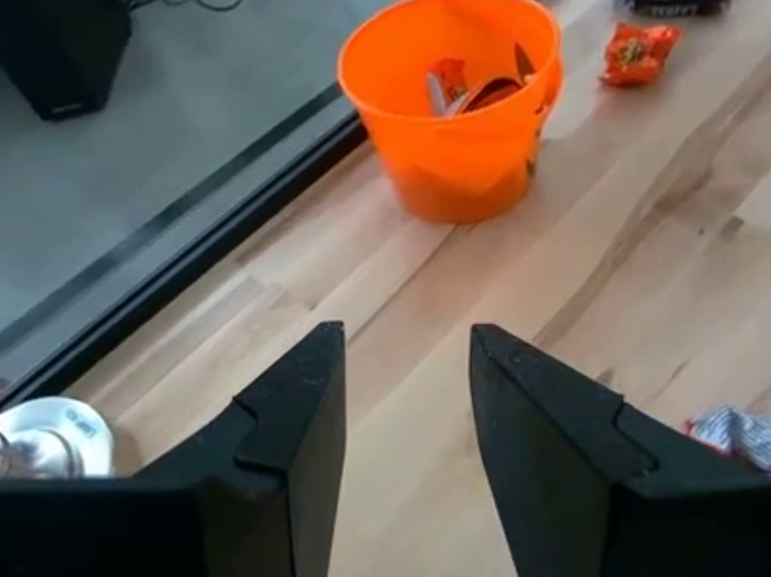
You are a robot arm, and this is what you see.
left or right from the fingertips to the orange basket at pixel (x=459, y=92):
right
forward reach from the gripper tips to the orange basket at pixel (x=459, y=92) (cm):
38.1
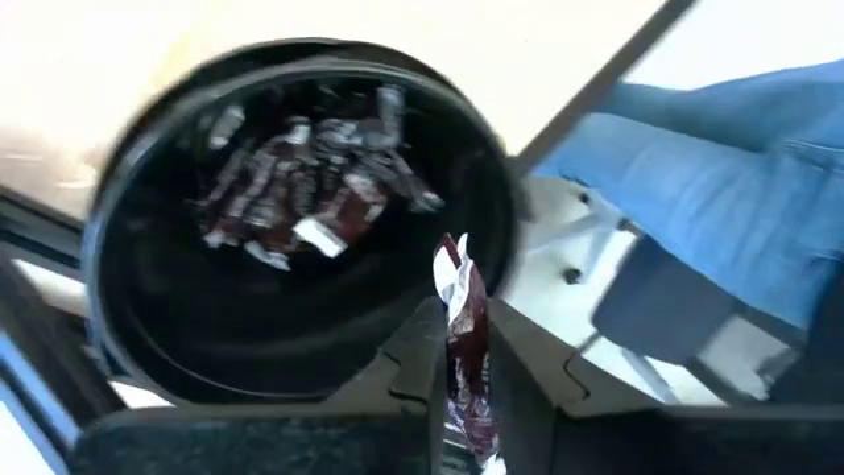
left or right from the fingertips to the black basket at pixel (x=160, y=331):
left
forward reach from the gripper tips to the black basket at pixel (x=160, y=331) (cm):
2.6
